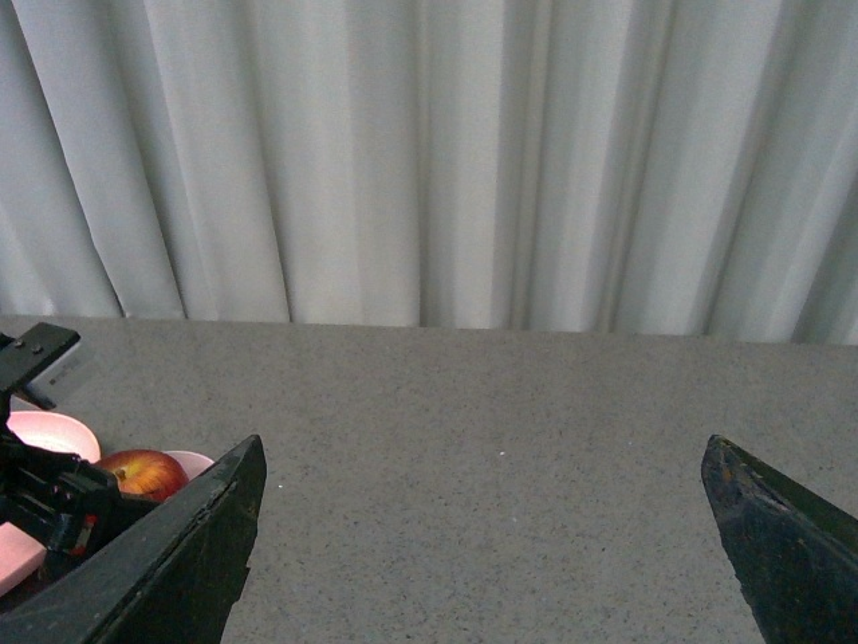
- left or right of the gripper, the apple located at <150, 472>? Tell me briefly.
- The answer is left.
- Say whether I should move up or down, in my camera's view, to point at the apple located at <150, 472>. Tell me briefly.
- Down, as the camera sees it.
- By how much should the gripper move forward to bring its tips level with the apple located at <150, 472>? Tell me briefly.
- Close to 19.5 centimetres.
